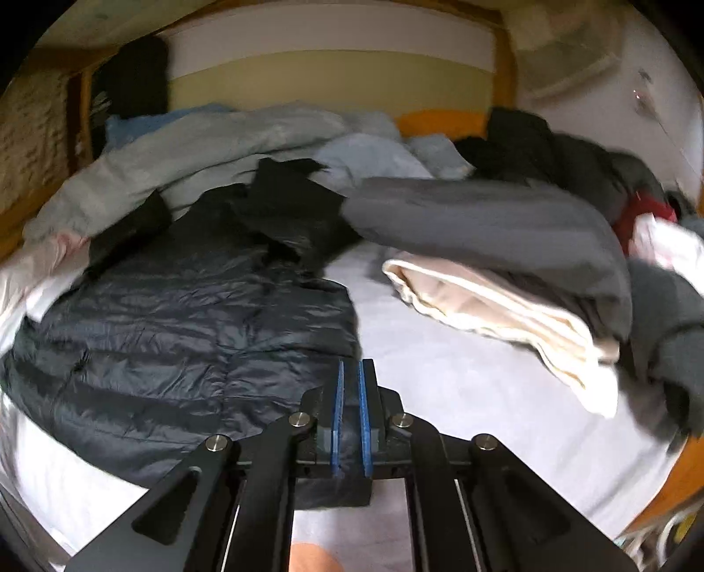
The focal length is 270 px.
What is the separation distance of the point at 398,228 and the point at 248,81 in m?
1.02

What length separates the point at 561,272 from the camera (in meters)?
0.17

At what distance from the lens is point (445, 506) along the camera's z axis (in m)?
0.04

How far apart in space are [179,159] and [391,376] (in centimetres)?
74.3

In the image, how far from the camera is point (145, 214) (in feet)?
1.55

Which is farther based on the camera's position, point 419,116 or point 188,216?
point 419,116

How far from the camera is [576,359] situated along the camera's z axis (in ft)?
0.60

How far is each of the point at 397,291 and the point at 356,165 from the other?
1.310 feet

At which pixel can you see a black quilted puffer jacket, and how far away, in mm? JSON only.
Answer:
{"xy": [175, 343], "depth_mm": 199}

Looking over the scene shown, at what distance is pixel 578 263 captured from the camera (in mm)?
157

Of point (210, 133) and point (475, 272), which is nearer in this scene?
point (475, 272)

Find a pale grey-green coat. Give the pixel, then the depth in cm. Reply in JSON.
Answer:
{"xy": [198, 150], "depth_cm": 56.8}

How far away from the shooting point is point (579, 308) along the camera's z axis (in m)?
0.19

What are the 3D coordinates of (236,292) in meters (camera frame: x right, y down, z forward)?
(-0.134, -0.004, 0.298)

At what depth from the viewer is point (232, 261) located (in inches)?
14.12

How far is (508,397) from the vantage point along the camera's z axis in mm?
185

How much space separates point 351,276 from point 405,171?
13.19 inches

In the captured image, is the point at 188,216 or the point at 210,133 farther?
the point at 210,133

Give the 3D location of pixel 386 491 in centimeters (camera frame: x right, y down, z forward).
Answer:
(2.1, 11.7, 13.1)
